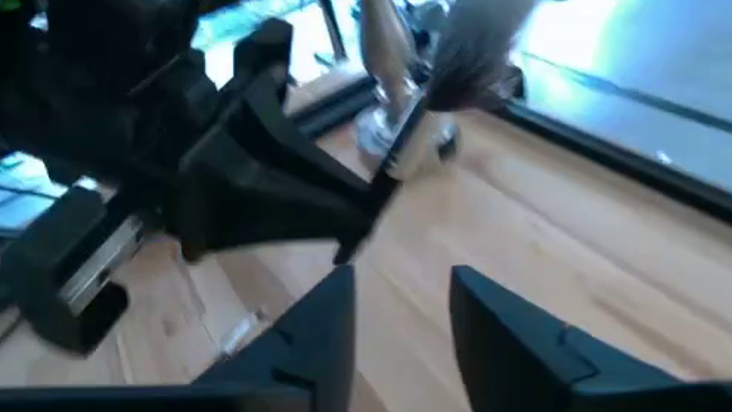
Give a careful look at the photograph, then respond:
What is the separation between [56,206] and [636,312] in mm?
385

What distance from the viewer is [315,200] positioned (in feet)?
0.632

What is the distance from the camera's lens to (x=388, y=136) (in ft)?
1.853

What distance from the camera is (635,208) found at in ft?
1.459

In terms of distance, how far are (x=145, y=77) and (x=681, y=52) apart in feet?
8.815

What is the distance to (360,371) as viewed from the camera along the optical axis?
0.384m

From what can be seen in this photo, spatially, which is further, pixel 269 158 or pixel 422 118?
pixel 269 158

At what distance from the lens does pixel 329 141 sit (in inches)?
25.67

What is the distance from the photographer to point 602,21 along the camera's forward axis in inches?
104.90

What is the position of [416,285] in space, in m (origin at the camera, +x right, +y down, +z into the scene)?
(0.046, 0.072, 0.436)

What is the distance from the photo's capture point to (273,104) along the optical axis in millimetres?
212

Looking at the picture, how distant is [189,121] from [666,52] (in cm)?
267.1

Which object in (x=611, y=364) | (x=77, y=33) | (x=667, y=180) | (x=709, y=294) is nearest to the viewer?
(x=611, y=364)

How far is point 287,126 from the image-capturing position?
0.211 m

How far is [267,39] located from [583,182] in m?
0.372

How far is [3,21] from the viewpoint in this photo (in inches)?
6.88

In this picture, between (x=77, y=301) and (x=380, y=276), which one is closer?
(x=77, y=301)

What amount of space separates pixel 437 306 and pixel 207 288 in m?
0.240

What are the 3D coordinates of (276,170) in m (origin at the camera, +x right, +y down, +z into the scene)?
(-0.039, -0.015, 0.208)

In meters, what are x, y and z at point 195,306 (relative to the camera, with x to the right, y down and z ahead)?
(-0.171, 0.100, 0.479)

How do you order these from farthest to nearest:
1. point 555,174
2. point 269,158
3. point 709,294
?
1. point 555,174
2. point 709,294
3. point 269,158

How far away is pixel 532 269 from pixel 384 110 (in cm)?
25.8

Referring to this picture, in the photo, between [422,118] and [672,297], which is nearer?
[422,118]
